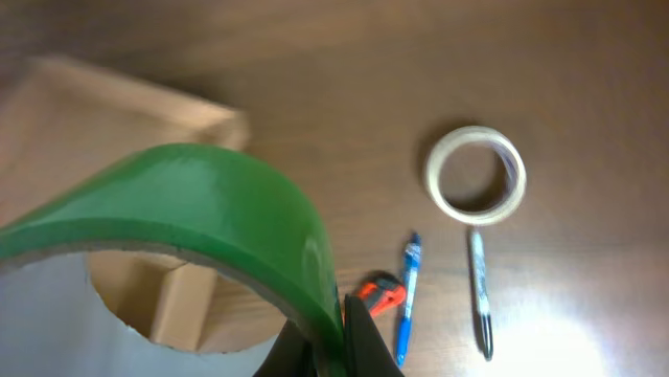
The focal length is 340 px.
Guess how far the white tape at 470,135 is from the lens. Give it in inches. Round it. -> 13 in
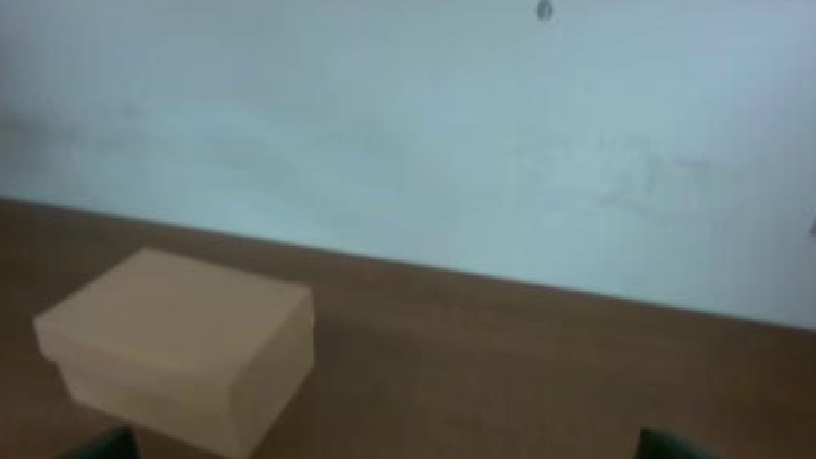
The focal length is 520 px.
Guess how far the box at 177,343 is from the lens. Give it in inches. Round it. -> 16 in
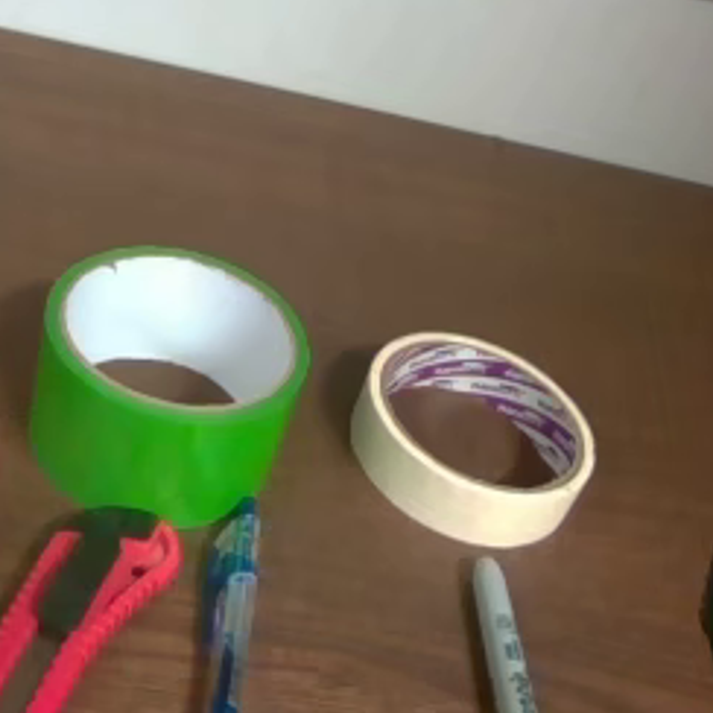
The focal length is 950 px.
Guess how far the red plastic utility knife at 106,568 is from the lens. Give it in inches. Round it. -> 11 in
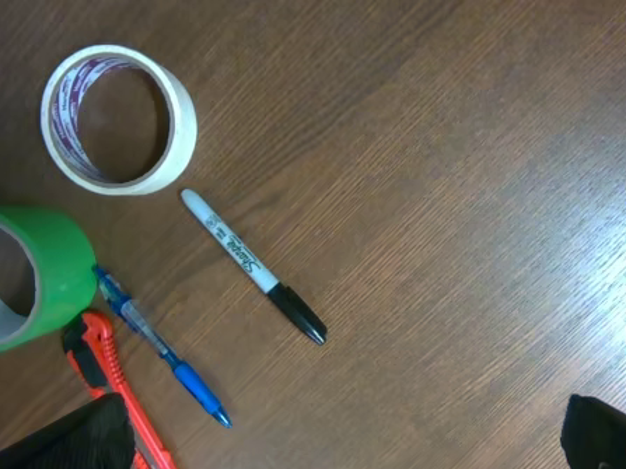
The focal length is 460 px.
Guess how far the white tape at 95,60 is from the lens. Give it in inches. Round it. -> 11 in
